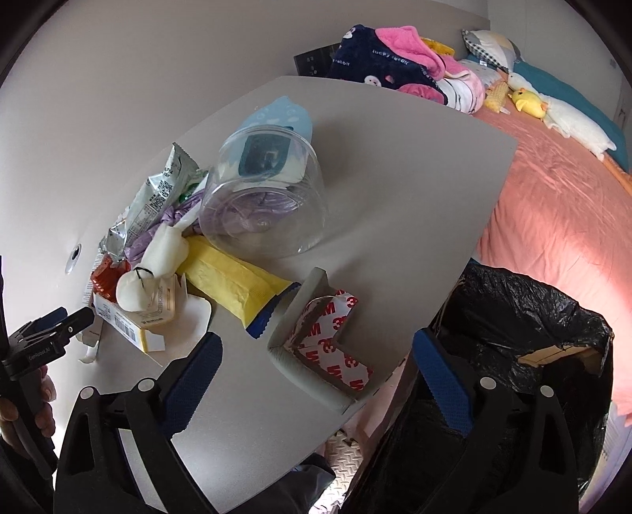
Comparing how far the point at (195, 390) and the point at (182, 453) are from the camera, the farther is the point at (182, 453).
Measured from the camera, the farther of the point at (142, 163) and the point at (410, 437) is the point at (142, 163).
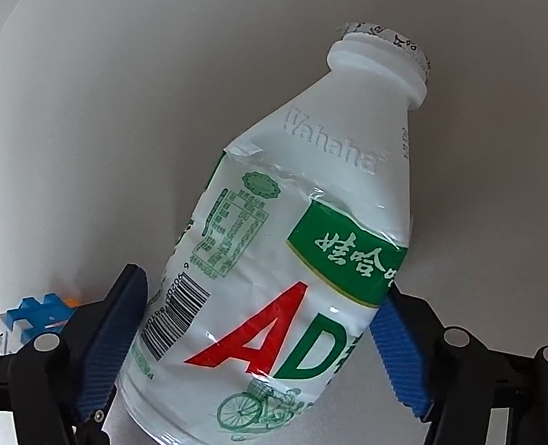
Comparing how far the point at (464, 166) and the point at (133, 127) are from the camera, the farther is the point at (133, 127).
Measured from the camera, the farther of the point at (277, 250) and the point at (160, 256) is the point at (160, 256).
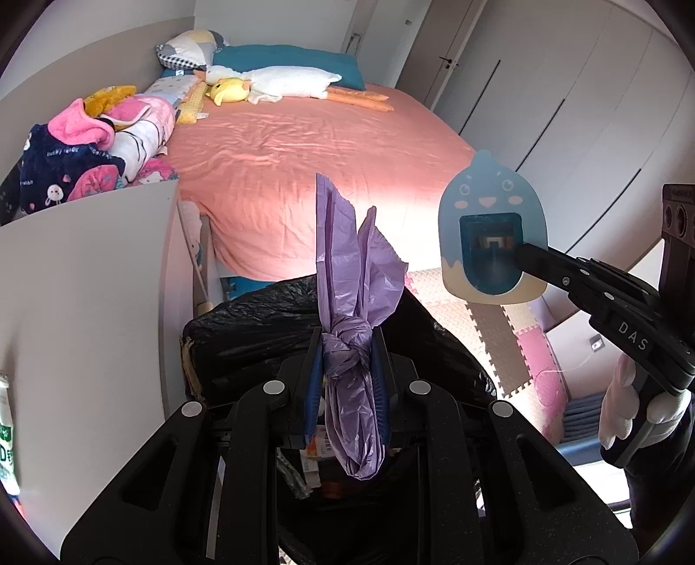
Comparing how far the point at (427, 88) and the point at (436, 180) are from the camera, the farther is the point at (427, 88).
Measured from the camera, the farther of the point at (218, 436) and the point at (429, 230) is the point at (429, 230).
